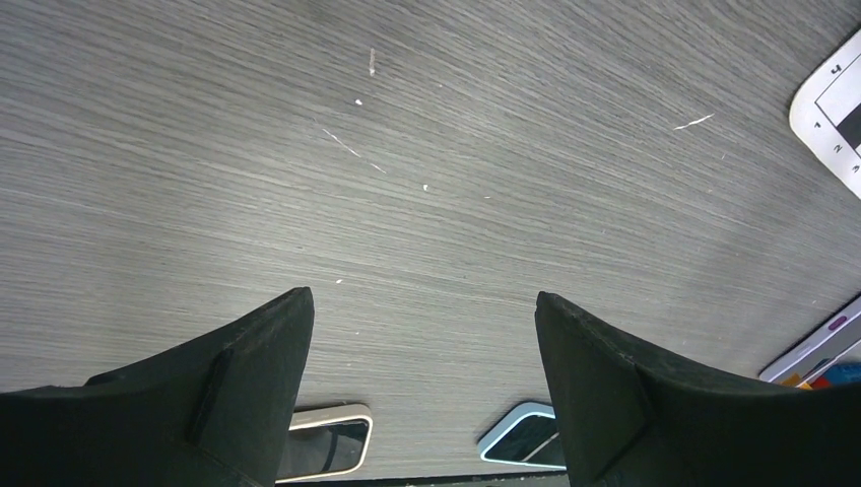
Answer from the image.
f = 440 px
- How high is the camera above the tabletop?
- 191mm
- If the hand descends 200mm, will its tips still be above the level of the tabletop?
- no
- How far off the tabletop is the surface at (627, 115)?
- 0mm
